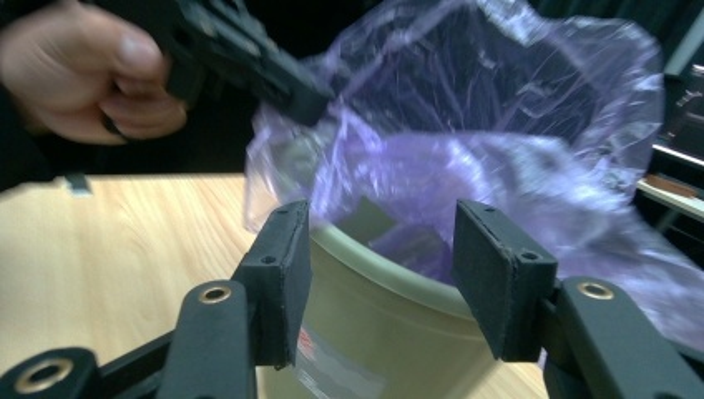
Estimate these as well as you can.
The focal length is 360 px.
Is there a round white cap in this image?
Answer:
Nope.
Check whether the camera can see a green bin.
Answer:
Yep.
